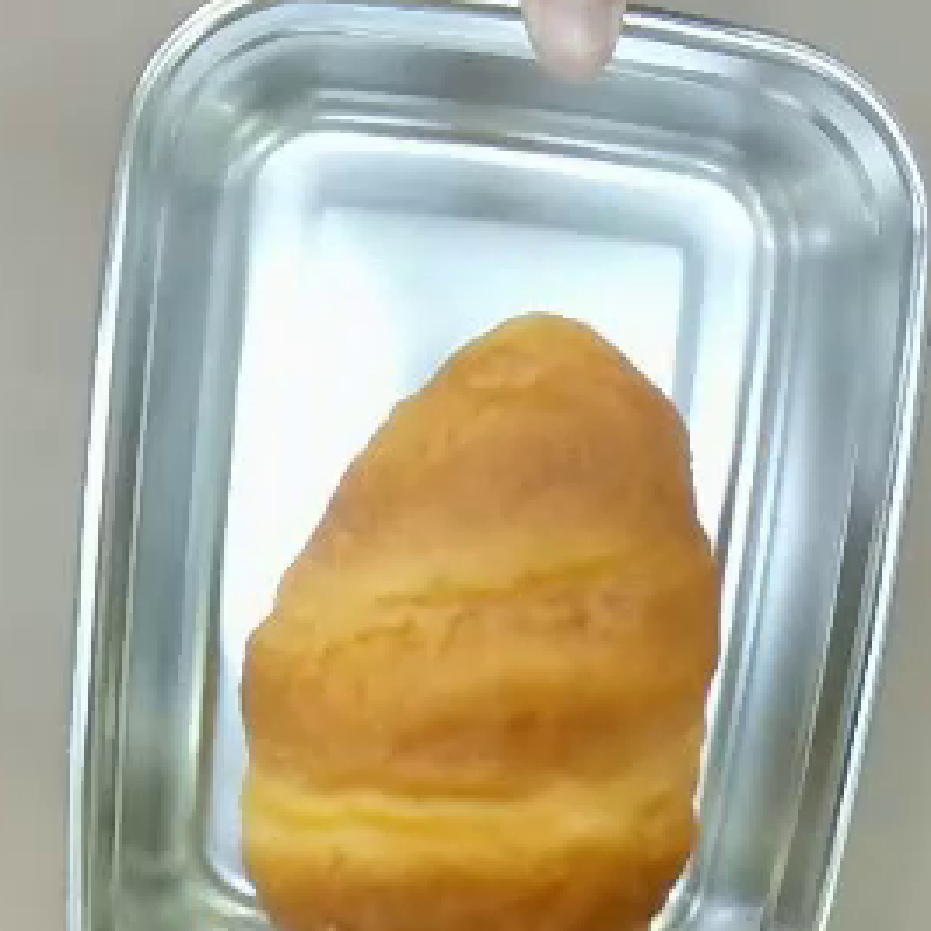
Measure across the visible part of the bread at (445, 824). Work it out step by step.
Actual span ≈ 3.9 cm
Edges: (241, 800), (686, 854)
Span in pixels = √((686 − 241)² + (854 − 800)²) = 448 px
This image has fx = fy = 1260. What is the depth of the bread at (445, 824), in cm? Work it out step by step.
Depth = focal length × actual span / span in pixels = 1260 × 3.9 / 448 = 11.0 cm
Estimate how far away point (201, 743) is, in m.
0.250
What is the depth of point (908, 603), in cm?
25.2
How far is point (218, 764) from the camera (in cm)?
25.2
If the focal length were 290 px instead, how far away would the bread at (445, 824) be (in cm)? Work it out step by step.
Depth = focal length × actual span / span in pixels = 290 × 3.9 / 448 = 2.5 cm
